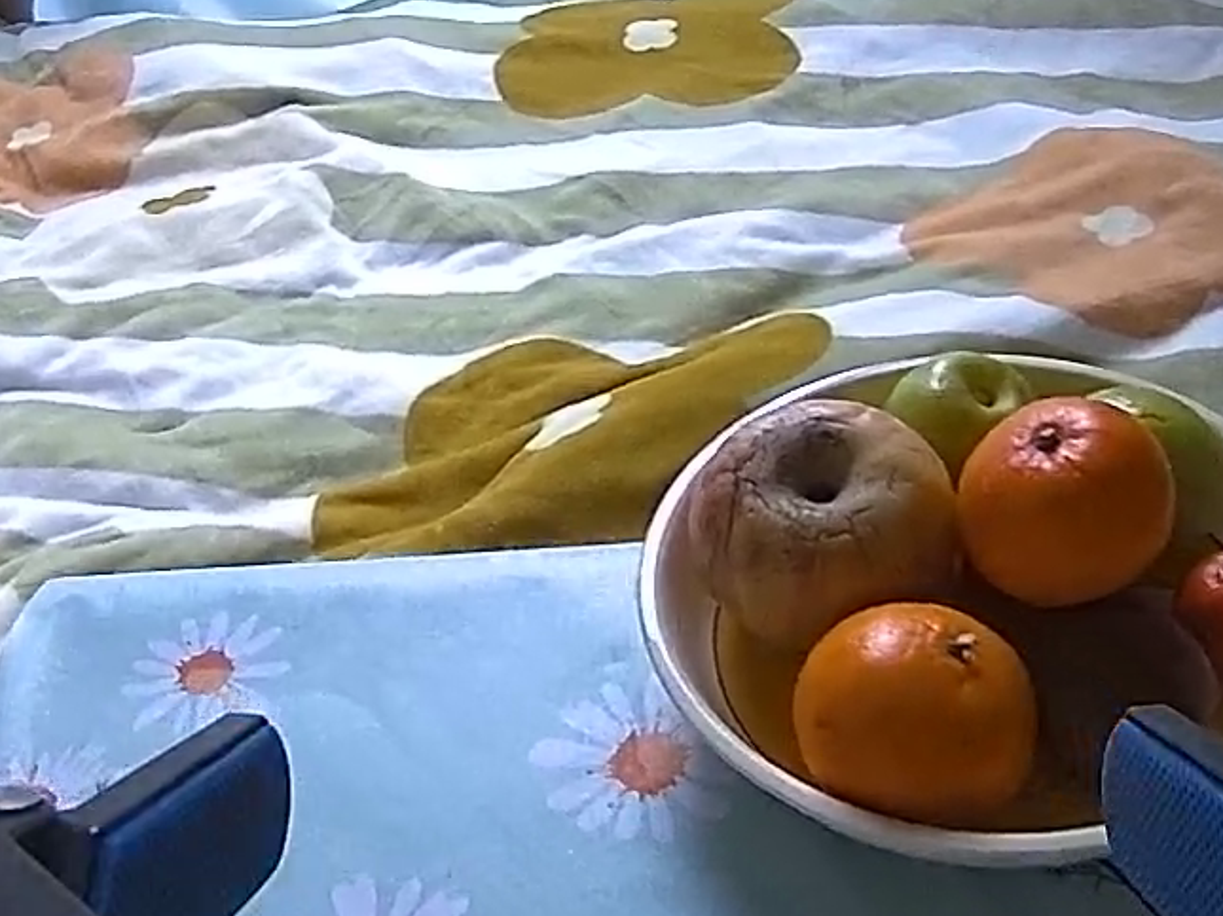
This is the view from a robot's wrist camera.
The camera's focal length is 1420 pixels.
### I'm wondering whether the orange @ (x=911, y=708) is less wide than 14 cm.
yes

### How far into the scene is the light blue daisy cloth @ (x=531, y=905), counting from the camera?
34 cm

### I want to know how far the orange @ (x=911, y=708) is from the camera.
32 cm

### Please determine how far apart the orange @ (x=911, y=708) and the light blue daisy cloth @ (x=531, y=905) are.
11 cm

